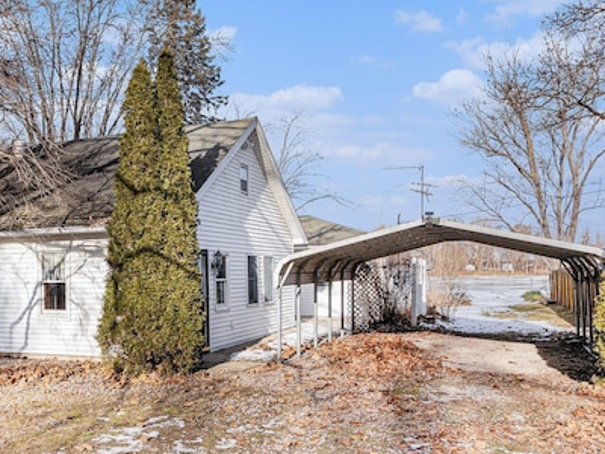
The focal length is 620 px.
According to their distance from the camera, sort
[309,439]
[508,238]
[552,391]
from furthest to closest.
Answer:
1. [508,238]
2. [552,391]
3. [309,439]

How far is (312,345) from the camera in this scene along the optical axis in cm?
1436

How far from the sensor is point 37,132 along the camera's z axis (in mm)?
9551

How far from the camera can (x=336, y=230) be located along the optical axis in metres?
25.2

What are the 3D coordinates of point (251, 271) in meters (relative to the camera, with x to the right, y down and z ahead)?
(-1.31, 1.14, 15.82)

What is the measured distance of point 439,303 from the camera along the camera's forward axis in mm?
26011

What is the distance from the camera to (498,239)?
44.5 ft

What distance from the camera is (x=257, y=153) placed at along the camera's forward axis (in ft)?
53.6

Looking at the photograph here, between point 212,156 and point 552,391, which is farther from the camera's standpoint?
point 212,156

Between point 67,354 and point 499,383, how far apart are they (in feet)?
27.6

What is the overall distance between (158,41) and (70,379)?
71.7ft

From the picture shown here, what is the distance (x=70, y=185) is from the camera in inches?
545

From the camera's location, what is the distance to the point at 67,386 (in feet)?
31.9

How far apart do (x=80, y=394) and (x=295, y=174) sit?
93.3 feet

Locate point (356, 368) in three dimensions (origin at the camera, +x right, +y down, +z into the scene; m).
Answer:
(0.95, 2.54, 11.29)

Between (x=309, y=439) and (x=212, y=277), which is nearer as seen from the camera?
(x=309, y=439)

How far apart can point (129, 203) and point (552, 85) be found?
9408 millimetres

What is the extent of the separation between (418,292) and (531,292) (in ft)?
59.1

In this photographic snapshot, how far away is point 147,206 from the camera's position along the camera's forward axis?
1075cm

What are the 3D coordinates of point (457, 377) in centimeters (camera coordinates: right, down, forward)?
(261, 257, 1088)

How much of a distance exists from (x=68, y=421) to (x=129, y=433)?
1.08 m

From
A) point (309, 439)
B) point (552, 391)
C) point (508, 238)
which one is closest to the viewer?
point (309, 439)

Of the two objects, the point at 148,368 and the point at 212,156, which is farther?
the point at 212,156
